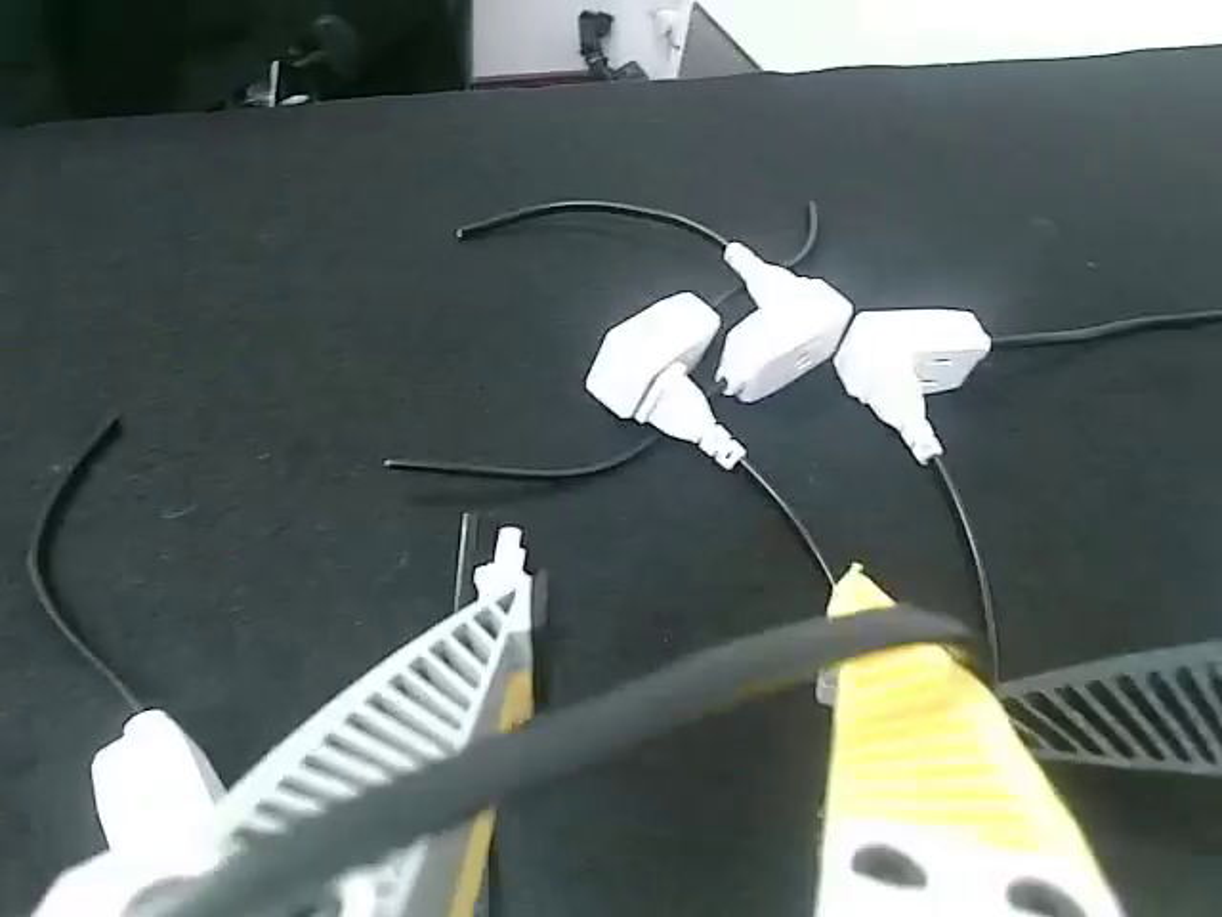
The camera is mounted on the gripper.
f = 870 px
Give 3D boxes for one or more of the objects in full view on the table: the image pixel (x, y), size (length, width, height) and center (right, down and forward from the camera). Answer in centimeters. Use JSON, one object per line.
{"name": "white plug with cable", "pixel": [640, 369], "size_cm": [5.6, 4.7, 3.3], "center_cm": [2.6, -2.7, 30.0]}

